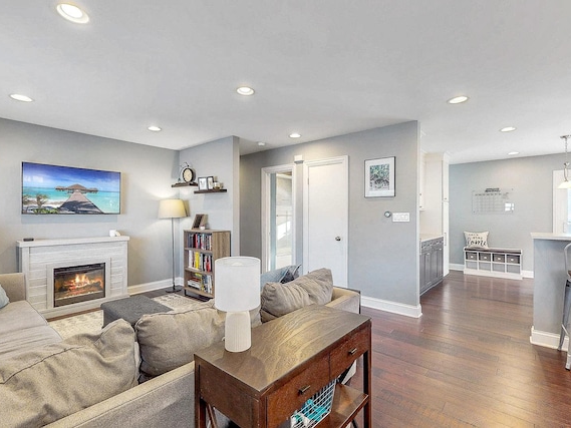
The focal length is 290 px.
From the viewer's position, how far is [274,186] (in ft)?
18.2

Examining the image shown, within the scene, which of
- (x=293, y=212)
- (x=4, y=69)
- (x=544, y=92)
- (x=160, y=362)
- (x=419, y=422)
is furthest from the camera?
(x=293, y=212)

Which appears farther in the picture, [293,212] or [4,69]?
[293,212]

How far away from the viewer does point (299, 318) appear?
157 centimetres

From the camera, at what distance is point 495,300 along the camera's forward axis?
4.35 metres

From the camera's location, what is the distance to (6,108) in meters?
3.09

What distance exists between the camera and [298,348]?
4.05 feet

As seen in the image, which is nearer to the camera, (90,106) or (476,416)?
(476,416)

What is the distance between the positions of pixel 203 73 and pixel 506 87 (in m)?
2.68

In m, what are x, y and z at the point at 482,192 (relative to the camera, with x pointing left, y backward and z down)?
(-4.26, -6.40, -0.46)

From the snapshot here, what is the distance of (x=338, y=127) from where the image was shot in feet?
12.9

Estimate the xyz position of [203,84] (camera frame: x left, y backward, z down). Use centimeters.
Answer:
(73, -255, -115)

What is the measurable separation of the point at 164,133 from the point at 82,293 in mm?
2465

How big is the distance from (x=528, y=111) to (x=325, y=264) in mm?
3072

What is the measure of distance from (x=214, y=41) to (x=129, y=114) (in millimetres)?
1912

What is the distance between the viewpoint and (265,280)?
7.55 feet

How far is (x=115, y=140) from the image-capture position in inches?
174

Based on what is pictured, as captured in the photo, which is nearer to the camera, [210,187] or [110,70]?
[110,70]

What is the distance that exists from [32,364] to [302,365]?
0.89 metres

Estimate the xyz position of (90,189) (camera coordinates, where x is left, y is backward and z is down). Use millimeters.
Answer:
(2841, -4133, -351)

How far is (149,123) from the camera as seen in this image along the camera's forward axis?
11.9 feet

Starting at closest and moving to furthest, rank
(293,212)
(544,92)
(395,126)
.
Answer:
(544,92)
(395,126)
(293,212)

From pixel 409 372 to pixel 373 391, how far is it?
0.45 m
